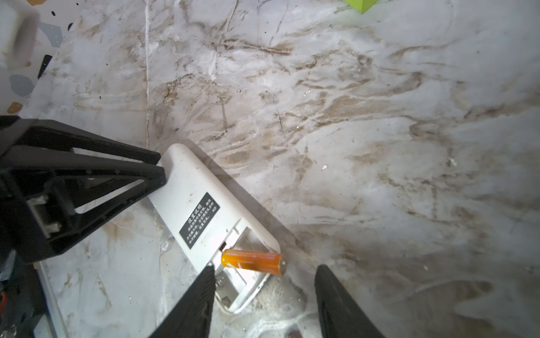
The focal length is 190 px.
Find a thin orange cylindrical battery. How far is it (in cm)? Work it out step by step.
Position in the image: (263, 262)
Edges: (221, 255), (286, 265)
Size in the image = √((286 − 221)² + (265 − 255)²) = 66 px
Real size ≈ 4.2 cm
Distance = focal length × real size / size in the image = 190 × 4.2 / 66 = 12.1 cm
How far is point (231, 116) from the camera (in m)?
0.174
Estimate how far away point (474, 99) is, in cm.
11.3
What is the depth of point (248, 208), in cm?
14.9
